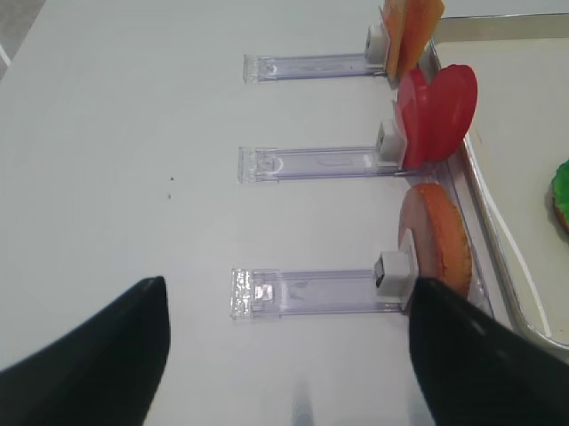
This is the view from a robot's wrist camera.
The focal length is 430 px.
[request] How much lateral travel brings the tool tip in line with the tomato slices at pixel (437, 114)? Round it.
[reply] 0.12 m right
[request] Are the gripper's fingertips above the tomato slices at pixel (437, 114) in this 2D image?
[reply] No
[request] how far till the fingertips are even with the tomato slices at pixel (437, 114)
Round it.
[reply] About 0.25 m
